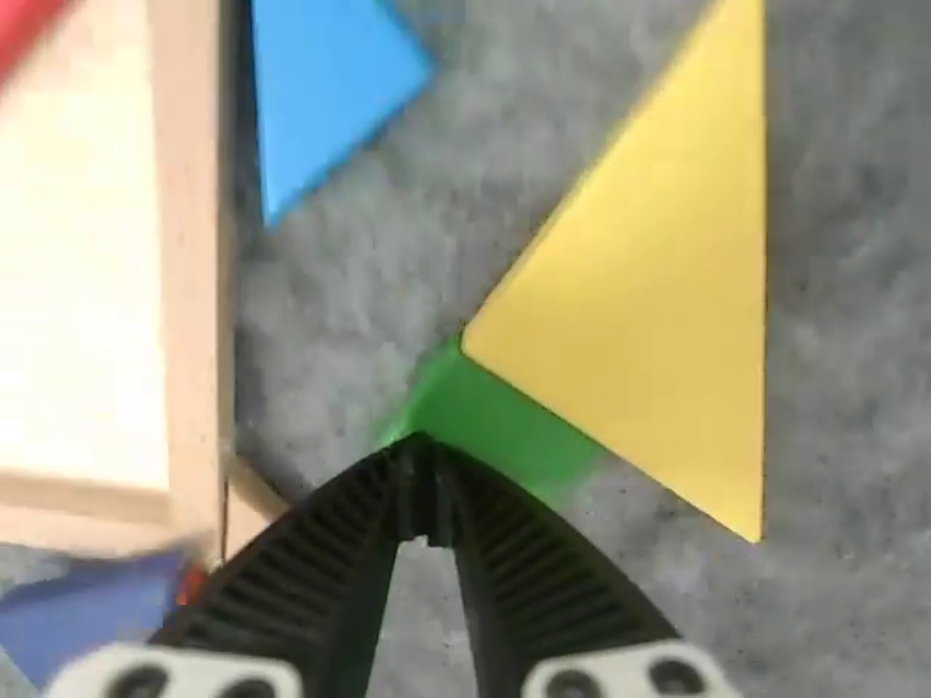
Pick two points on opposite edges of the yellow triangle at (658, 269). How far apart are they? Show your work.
Actual size ≈ 3.9 cm
Edge pixels: (510, 268), (765, 271)
Size in the image = √((765 − 510)² + (271 − 268)²) = 255 px
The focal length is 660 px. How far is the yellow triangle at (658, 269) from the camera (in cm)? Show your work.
Depth = focal length × actual size ÷ size in the image = 660 × 3.9 ÷ 255 = 10.1 cm
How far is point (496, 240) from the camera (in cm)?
10.9
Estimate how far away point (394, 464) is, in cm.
10.9
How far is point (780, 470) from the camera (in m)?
0.126
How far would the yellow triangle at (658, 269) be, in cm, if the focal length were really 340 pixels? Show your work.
Depth = focal length × actual size ÷ size in the image = 340 × 3.9 ÷ 255 = 5.2 cm
